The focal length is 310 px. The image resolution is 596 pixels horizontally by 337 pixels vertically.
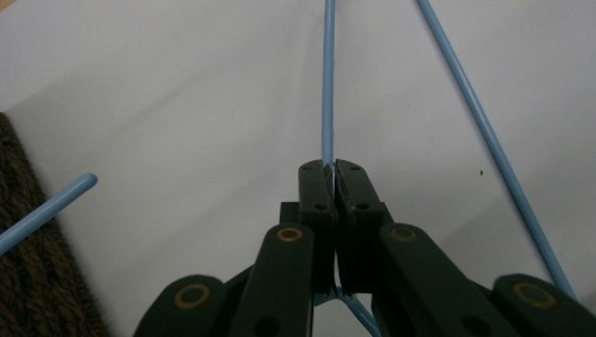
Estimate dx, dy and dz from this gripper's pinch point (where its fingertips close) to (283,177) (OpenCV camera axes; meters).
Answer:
(-0.017, -0.003, 0.040)

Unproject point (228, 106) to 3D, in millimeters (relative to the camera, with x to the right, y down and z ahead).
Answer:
(-37, -33, 162)

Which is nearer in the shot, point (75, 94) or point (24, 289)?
point (24, 289)

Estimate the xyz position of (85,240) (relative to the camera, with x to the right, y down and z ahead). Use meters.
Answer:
(-0.114, 0.038, 0.161)

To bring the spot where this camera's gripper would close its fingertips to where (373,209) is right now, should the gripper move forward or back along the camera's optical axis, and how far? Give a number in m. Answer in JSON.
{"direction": "back", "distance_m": 0.039}

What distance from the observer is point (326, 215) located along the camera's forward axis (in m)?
0.075

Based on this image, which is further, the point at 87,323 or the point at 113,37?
the point at 113,37

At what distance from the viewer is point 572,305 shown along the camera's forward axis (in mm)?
51

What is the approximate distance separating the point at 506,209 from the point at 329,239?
4.21 inches

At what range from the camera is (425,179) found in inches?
5.69

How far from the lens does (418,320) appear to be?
52mm

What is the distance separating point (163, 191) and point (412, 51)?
14.7cm

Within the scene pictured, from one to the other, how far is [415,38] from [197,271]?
0.161m

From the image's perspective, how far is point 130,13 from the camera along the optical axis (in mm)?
178

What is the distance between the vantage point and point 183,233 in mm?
156

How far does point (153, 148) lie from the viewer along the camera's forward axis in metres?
0.164

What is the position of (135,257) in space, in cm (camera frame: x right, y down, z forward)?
(-8.4, 4.6, 15.7)

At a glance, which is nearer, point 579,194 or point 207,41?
point 579,194

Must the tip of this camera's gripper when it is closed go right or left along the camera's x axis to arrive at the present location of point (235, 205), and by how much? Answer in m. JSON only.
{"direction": "left", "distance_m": 0.041}

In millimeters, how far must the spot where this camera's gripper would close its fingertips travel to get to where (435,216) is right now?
63

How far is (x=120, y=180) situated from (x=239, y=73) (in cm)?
8.7

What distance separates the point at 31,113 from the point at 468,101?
24.0 centimetres

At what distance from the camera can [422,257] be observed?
0.062m

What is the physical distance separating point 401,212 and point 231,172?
0.283ft

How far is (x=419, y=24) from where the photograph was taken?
0.509 feet
